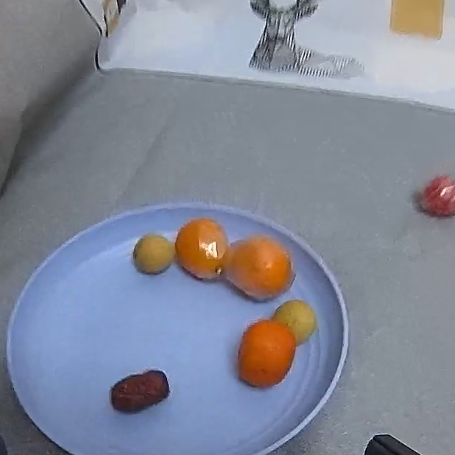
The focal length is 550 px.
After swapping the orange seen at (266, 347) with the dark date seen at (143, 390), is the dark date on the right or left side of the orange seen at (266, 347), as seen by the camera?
right
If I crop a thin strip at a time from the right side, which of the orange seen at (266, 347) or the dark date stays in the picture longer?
the dark date
